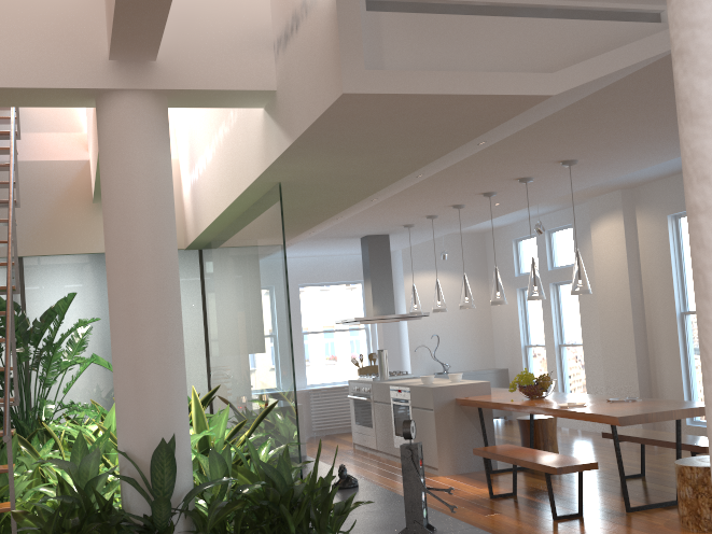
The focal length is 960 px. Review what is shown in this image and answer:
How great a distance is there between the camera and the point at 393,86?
3.60m

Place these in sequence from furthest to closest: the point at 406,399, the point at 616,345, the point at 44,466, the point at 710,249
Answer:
the point at 616,345 > the point at 406,399 > the point at 44,466 > the point at 710,249

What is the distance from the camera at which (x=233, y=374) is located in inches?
291

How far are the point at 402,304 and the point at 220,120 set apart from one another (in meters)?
7.56

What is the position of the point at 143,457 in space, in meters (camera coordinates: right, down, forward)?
(-0.95, 0.85, 4.35)

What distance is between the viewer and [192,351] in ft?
28.7

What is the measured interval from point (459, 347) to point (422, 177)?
7.17 m

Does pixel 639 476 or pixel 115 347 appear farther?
pixel 639 476

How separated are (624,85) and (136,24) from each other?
2.39m

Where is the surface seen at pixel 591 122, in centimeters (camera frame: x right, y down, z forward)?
(140, -86, 563)

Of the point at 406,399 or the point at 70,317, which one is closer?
the point at 70,317

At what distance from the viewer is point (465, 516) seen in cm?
687

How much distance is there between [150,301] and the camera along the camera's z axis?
440cm

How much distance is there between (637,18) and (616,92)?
80cm

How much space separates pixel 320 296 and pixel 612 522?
805 cm

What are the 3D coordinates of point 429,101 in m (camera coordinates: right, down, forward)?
(0.29, -0.65, 3.76)

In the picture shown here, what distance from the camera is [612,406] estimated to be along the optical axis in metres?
6.86

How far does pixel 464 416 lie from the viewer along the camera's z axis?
29.4 feet

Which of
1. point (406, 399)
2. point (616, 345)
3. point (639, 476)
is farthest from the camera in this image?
point (616, 345)

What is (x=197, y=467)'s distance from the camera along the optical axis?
524 cm

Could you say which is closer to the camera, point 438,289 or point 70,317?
point 70,317

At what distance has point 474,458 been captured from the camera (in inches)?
352

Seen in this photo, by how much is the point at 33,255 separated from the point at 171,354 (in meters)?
4.40
